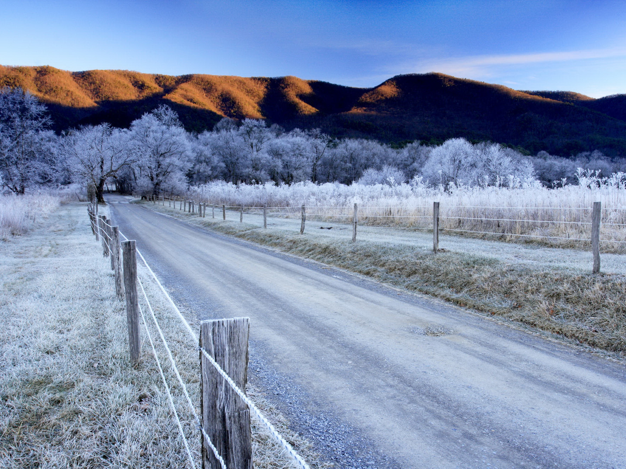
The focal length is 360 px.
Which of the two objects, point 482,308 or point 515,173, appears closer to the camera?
point 482,308

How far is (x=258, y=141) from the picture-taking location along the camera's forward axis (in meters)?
60.2

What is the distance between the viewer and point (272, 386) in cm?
371

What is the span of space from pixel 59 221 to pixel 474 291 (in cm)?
2432

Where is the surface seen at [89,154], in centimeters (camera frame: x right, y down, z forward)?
(-2670, -962, 4335)

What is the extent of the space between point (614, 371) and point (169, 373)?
4905 mm

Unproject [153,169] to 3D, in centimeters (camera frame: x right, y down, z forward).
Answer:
(-2115, -866, 4793)

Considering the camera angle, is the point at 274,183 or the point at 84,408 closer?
the point at 84,408

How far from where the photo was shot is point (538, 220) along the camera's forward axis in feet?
36.2

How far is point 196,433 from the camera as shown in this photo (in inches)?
109

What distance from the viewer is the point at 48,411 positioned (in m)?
2.97

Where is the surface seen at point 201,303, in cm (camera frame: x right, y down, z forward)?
(-203, 125, 655)

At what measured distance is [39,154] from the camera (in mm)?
37153

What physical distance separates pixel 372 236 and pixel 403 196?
756 cm

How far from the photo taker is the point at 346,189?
26.5m

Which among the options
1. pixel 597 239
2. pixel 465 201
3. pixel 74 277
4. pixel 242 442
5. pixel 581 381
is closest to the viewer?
pixel 242 442

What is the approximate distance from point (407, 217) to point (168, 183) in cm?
4105

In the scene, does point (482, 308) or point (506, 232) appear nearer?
point (482, 308)

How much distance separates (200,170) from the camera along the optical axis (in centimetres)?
5986

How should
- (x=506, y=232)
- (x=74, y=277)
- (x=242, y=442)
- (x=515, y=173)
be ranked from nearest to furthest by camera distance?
(x=242, y=442) < (x=74, y=277) < (x=506, y=232) < (x=515, y=173)

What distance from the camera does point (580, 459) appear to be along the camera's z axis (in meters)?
2.58

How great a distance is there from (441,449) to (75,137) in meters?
59.7

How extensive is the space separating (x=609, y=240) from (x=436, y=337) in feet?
22.3
